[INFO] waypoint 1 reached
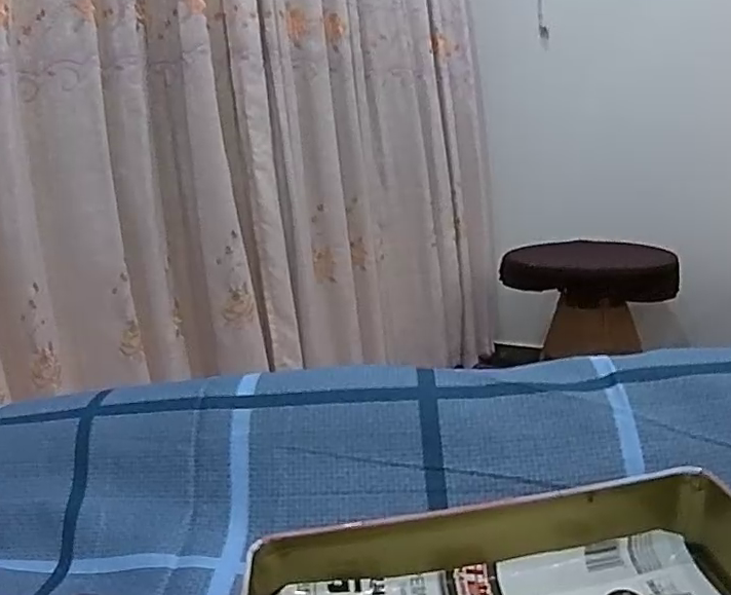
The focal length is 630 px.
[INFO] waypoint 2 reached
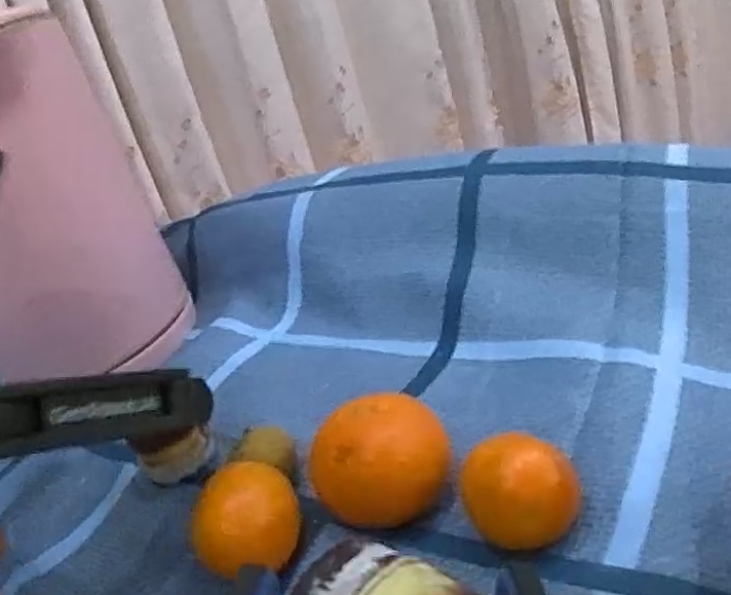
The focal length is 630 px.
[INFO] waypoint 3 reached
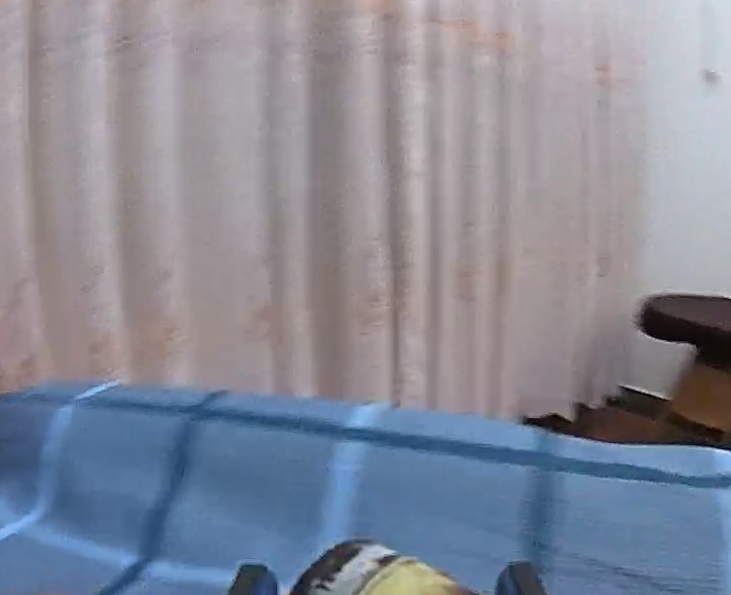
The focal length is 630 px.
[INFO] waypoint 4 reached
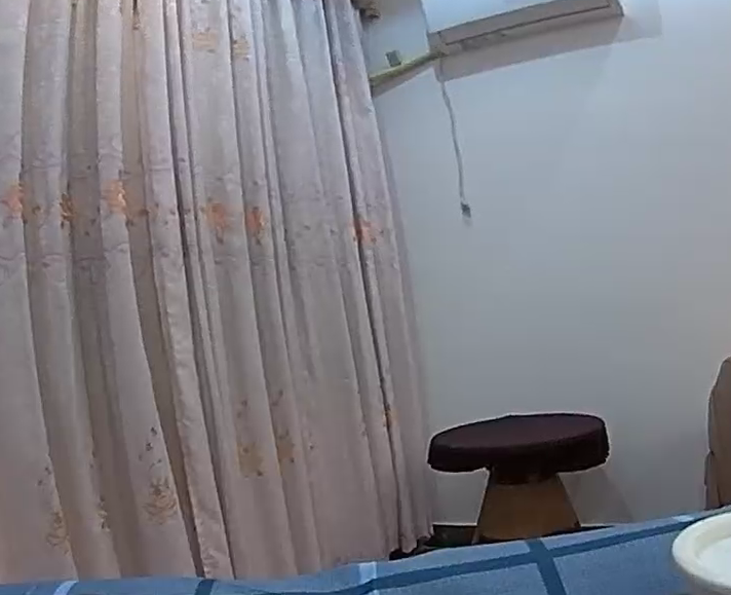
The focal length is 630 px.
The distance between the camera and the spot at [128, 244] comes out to 4.7 feet.
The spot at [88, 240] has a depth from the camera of 4.6 feet.
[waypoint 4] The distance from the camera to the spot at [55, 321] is 4.2 feet.
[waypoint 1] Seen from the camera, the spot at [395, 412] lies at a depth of 1.1 feet.
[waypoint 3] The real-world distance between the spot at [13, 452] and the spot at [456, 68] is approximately 4.9 feet.
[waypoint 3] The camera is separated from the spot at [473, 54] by 5.4 feet.
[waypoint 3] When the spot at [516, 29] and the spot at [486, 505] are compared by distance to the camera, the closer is the spot at [486, 505].
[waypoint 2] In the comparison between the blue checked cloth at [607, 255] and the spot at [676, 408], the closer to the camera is the spot at [676, 408].
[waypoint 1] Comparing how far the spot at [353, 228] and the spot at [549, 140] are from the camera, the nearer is the spot at [353, 228].
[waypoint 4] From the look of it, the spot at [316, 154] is 7.5 feet from the camera.
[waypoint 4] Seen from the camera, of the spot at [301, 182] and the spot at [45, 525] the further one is the spot at [301, 182].
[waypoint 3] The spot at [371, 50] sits 4.3 feet from the camera.
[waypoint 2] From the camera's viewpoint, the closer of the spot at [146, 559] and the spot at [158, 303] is the spot at [146, 559].
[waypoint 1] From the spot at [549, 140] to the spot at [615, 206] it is 1.2 feet.
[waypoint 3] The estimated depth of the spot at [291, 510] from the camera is 1.1 feet.
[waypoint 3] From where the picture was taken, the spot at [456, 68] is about 5.2 feet away.
